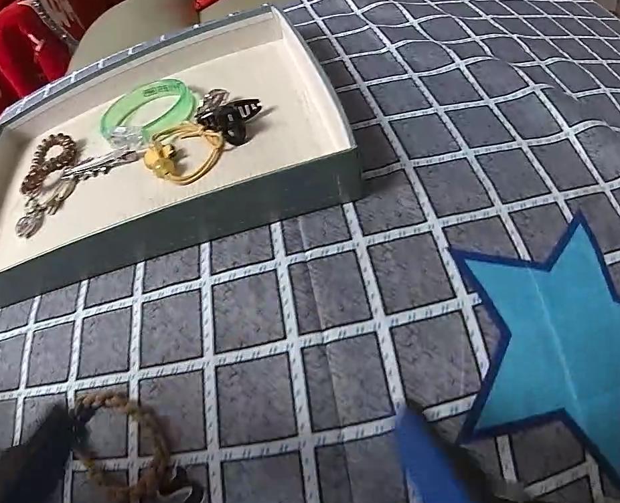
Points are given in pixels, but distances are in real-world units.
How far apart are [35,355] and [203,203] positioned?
0.13 metres

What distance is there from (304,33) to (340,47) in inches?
1.84

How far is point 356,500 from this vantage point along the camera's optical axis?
0.13m

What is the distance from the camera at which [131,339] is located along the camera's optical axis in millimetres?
187

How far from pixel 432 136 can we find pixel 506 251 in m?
0.09

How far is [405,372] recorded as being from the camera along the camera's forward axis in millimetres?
160

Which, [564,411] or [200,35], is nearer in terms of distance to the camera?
[564,411]

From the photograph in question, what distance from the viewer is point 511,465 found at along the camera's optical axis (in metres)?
0.13

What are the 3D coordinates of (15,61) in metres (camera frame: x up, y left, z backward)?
(0.426, 0.585, -0.632)

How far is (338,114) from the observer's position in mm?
209

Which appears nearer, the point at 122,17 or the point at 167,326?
the point at 167,326

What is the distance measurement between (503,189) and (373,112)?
9.6cm

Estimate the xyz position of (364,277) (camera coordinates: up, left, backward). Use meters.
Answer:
(-0.011, -0.025, -0.188)

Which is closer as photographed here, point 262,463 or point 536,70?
point 262,463

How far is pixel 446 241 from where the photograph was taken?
0.19m

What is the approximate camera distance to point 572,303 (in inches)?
6.40

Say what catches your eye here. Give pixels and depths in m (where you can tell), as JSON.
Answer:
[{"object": "shallow grey-green tray", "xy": [179, 233], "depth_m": 0.202}, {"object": "yellow hair tie", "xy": [182, 152]}, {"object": "green bangle", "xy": [148, 109]}, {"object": "brown bead bracelet", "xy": [51, 162]}, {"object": "brown braided bracelet", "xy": [128, 450]}, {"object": "blue paper star", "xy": [564, 346], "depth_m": 0.153}]

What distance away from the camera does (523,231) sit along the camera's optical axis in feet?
0.61
